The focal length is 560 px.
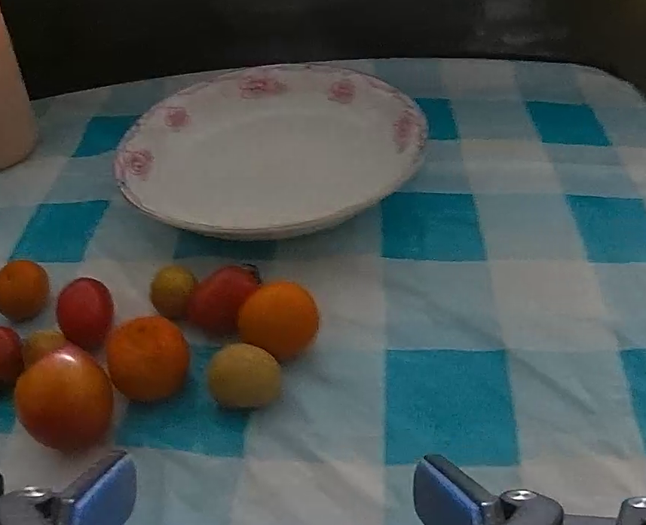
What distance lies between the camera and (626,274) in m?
0.272

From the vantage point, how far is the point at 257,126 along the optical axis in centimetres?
37.4

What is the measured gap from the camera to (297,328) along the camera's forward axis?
9.30 inches

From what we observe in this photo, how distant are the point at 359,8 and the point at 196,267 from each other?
0.834ft

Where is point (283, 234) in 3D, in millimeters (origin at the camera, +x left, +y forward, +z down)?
(19, 277, -14)

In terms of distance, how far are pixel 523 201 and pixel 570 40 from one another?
0.654 feet

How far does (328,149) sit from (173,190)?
3.90 inches

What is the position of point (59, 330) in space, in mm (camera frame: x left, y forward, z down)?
(126, 248, 30)

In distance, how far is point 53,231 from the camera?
0.324 metres

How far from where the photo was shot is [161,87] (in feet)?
1.467

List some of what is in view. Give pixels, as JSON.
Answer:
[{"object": "plate", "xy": [270, 216]}]

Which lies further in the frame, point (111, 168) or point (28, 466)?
point (111, 168)

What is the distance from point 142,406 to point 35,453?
5.5cm

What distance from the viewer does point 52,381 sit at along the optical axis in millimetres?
197

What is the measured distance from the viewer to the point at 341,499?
198mm

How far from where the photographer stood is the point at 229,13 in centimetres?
41.5

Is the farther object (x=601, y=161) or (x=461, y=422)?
(x=601, y=161)

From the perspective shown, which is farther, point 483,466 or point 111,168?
point 111,168
